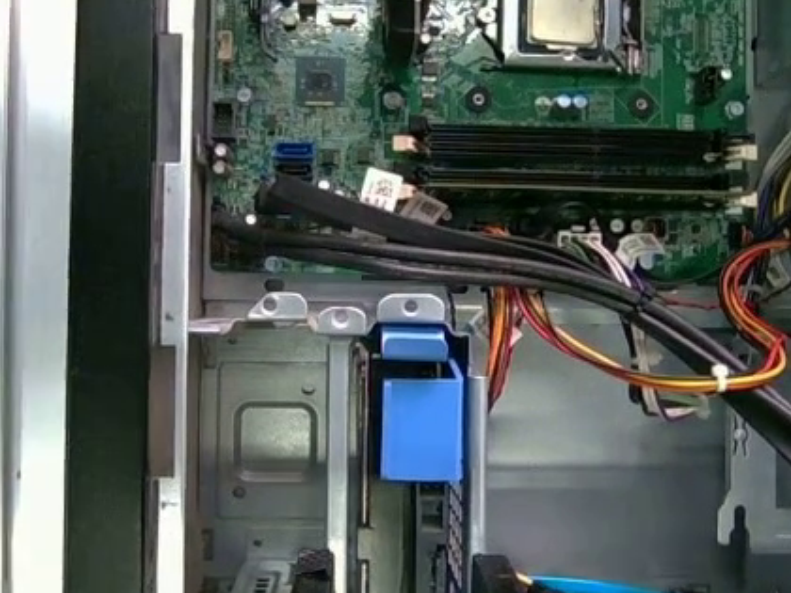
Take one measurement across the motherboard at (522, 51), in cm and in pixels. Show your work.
True size ≈ 24.4 cm
Opposite edges: (212, 50), (747, 53)
Apparent size = √((747 - 212)² + (53 - 50)²) = 535 px
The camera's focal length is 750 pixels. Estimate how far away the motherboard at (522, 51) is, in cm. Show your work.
Distance from the camera = focal length · true size / apparent size = 750 · 24.4 / 535 = 34.2 cm
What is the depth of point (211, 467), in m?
0.338
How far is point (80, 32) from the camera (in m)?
0.174
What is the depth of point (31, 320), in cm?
34.5
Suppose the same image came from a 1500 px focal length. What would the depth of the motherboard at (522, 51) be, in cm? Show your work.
Distance from the camera = focal length · true size / apparent size = 1500 · 24.4 / 535 = 68.4 cm
